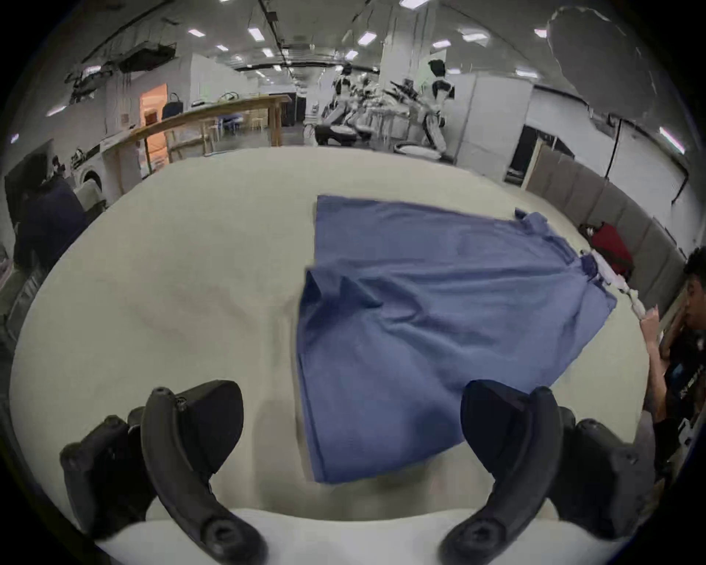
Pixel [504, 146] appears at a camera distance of 184.2 cm.
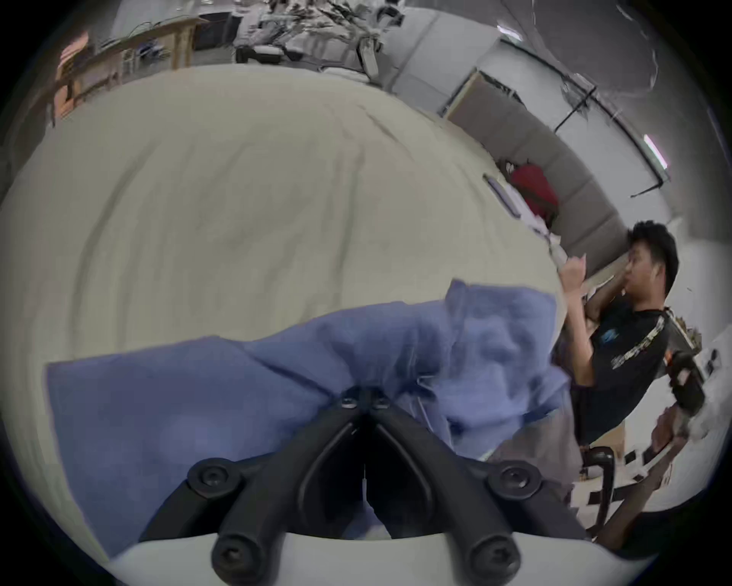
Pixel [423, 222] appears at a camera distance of 23.6 cm.
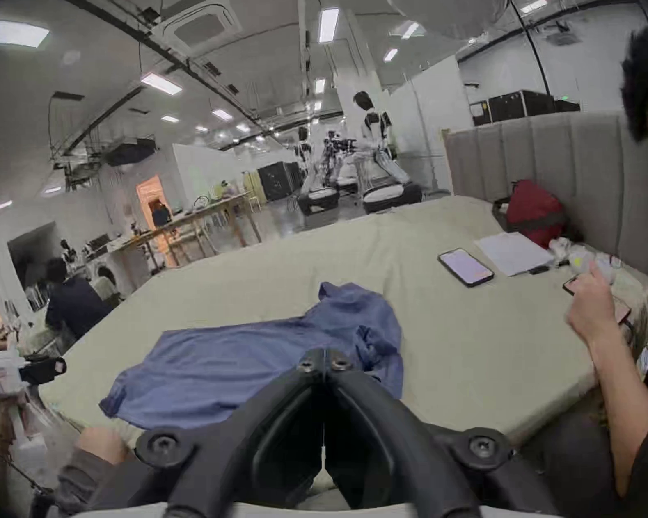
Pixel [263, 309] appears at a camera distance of 59.4 cm.
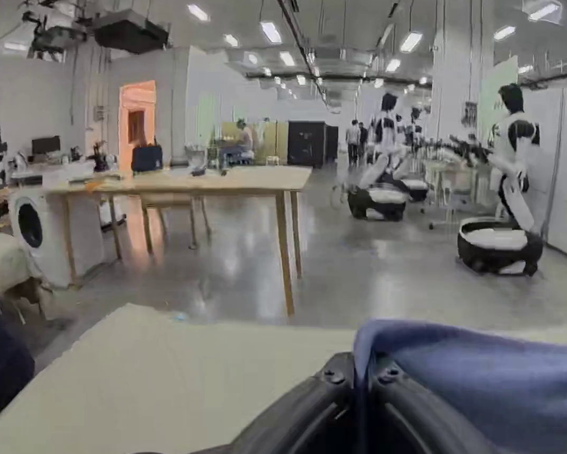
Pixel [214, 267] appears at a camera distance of 237.6 cm.
